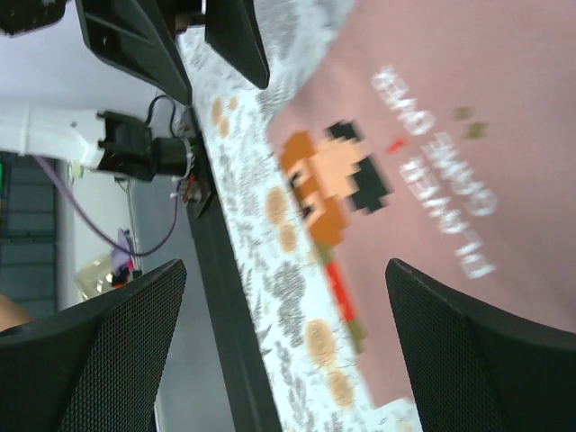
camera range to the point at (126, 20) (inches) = 7.9
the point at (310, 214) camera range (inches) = 11.3
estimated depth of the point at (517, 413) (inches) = 2.6
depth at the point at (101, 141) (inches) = 18.4
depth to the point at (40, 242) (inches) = 88.4
